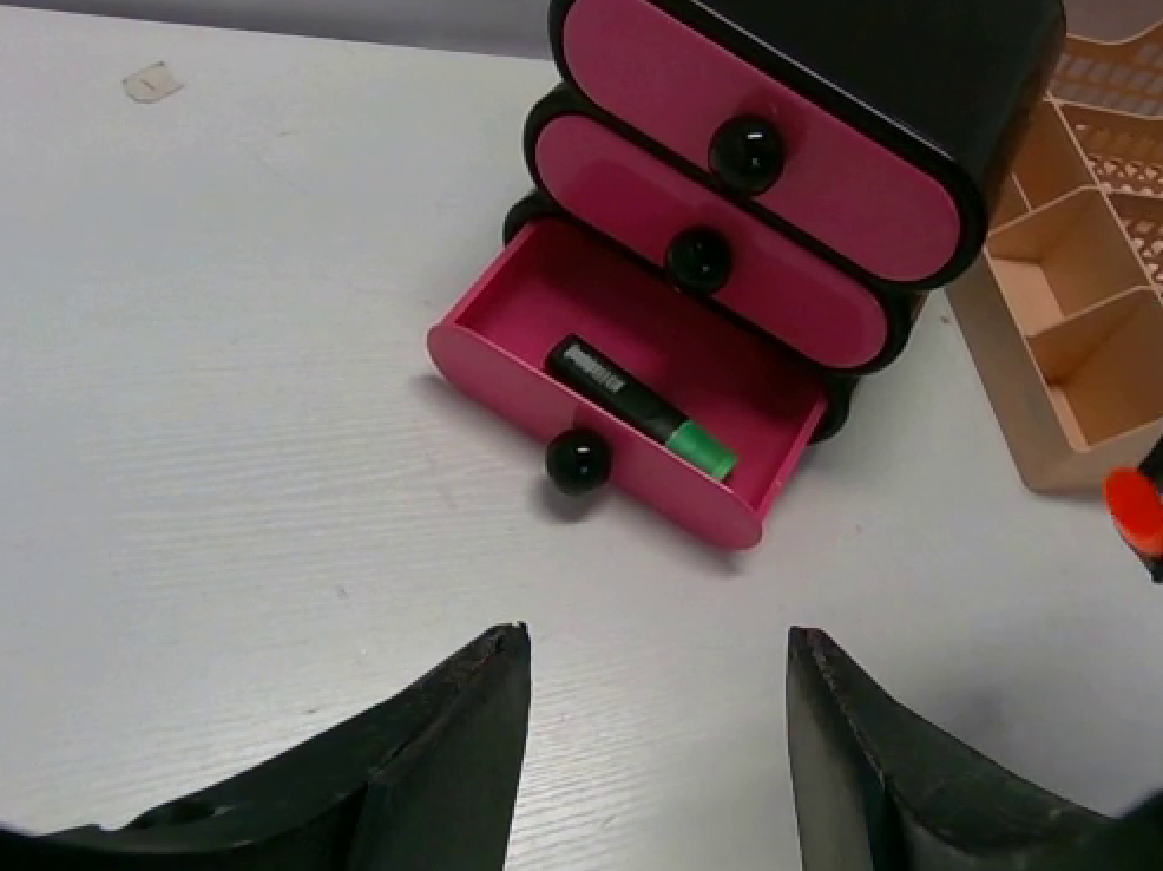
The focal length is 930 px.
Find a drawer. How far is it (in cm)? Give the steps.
Pixel: (723, 256)
Edges: (528, 135), (895, 353)
Size in pixels = √((895 - 528)² + (353 - 135)²) = 427 px
True size ≈ 19.1 cm
Distance from the camera = focal length · true size / size in pixels = 930 · 19.1 / 427 = 41.6 cm
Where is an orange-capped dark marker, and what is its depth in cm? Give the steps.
Pixel: (1133, 499)
Edges: (1121, 470), (1158, 557)
Size in pixels = √((1158 - 1121)² + (557 - 470)²) = 95 px
True size ≈ 3.3 cm
Distance from the camera = focal length · true size / size in pixels = 930 · 3.3 / 95 = 32.3 cm
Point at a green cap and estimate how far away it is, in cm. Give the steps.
Pixel: (692, 440)
Edges: (676, 432), (732, 468)
Size in pixels = √((732 - 676)² + (468 - 432)²) = 67 px
True size ≈ 3.2 cm
Distance from the camera = focal length · true size / size in pixels = 930 · 3.2 / 67 = 44.4 cm
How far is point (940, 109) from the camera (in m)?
0.355
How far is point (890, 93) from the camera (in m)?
0.349
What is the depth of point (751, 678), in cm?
42.4
